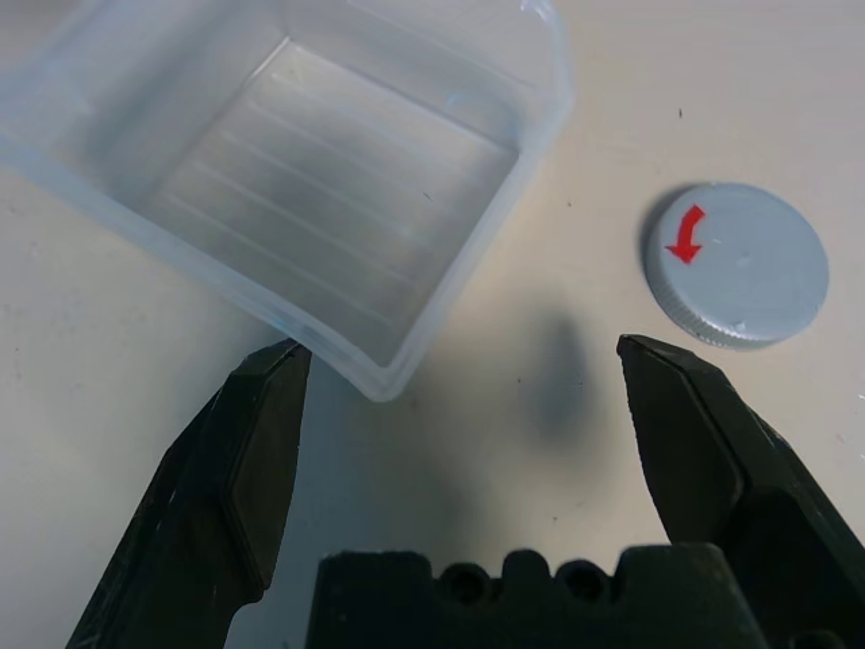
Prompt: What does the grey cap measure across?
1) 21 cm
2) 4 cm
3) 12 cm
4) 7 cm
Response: 2) 4 cm

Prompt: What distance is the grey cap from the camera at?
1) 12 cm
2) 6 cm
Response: 1) 12 cm

